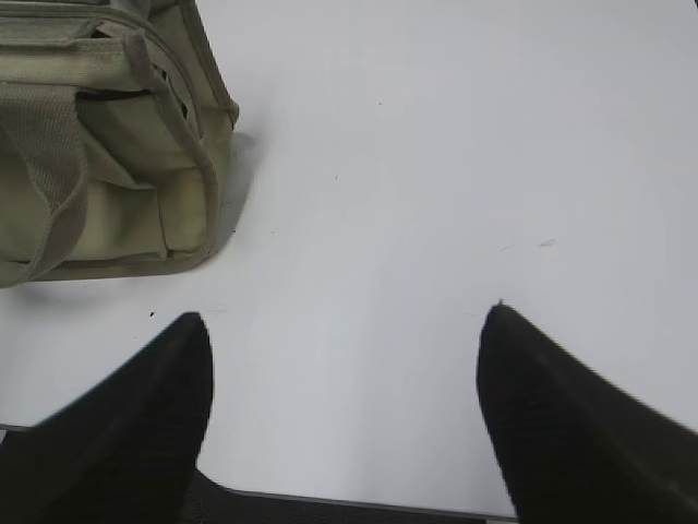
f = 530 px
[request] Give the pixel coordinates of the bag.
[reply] x=110, y=143
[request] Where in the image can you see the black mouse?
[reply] Not in view
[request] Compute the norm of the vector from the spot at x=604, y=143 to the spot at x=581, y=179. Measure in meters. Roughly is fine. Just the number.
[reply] 0.05
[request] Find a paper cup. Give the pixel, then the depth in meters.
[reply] Not in frame
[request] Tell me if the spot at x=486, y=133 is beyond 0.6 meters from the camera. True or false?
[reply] False
